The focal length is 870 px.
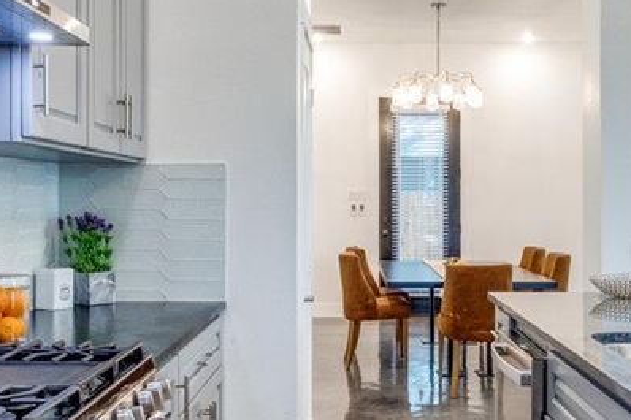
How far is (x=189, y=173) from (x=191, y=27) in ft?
1.81

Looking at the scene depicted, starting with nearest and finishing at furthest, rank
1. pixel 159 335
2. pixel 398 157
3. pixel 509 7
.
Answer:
pixel 159 335, pixel 509 7, pixel 398 157

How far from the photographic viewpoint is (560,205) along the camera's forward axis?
30.5ft

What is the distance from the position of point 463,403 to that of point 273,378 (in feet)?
8.39

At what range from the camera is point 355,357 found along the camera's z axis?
23.5 feet

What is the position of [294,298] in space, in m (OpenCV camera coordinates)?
(-0.08, 0.33, 3.25)

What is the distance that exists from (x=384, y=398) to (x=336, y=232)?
12.7 ft

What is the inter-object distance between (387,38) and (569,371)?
7.40 metres

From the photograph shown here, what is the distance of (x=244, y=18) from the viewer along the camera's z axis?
328 cm

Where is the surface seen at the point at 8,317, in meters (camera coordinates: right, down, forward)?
(-0.79, 0.28, 2.27)

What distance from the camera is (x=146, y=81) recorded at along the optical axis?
3280 millimetres

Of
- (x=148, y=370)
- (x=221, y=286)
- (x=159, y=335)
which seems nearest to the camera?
(x=148, y=370)

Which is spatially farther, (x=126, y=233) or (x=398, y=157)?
(x=398, y=157)

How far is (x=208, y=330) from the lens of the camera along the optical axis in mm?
2995

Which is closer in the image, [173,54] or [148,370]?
[148,370]

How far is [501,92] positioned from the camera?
9.36 metres

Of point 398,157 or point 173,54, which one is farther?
point 398,157

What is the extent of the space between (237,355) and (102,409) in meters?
1.65

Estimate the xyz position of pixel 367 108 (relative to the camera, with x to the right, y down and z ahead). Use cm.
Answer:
(57, -110, 937)

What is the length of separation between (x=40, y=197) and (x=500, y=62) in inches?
278

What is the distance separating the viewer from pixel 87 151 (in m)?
2.66

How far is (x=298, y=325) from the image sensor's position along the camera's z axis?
3322mm

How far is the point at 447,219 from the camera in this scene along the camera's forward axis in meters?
9.32
